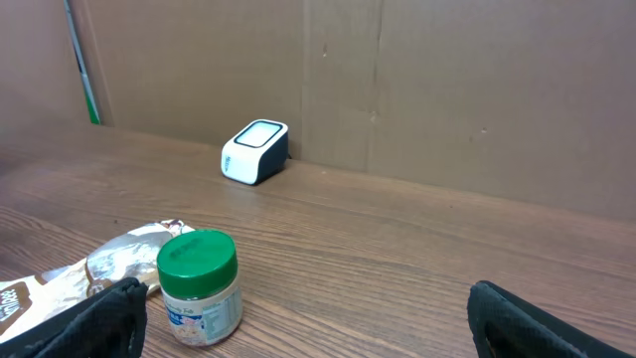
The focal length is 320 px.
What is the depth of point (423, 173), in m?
0.607
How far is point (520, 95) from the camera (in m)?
0.499
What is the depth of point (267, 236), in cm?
44.4
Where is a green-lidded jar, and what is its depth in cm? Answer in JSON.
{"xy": [197, 263], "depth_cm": 26.5}
